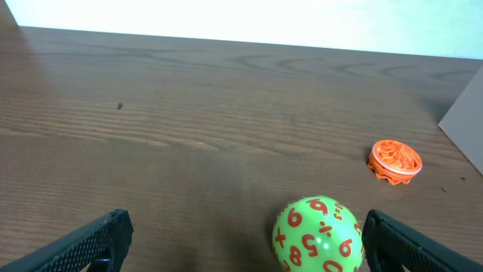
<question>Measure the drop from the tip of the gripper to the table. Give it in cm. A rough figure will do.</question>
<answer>12</answer>
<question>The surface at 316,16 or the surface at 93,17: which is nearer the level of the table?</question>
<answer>surface at 93,17</answer>
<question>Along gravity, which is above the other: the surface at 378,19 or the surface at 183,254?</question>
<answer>surface at 378,19</answer>
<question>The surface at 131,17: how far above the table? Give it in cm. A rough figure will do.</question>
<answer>3</answer>
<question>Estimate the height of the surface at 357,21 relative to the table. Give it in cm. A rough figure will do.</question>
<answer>6</answer>
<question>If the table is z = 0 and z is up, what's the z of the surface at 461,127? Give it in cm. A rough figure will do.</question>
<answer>2</answer>
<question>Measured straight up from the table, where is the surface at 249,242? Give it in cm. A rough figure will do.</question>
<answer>0</answer>
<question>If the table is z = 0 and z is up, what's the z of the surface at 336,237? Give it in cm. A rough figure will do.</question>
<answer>6</answer>
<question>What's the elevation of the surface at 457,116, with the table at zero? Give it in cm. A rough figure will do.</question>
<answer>3</answer>
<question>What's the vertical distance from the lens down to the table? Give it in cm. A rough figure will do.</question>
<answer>21</answer>
